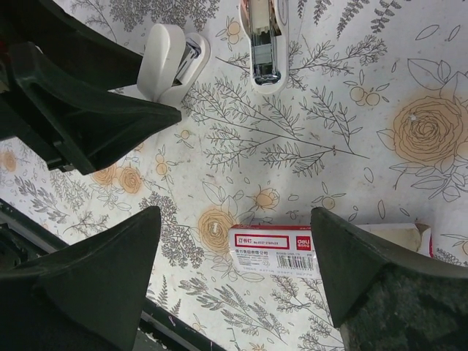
Looking down the gripper's axis, the fingertips are behind the stapler at (264, 17) by 12.1cm.
The lateral shift required before the jaws line up with the stapler at (264, 17) is 1.9cm to the right.
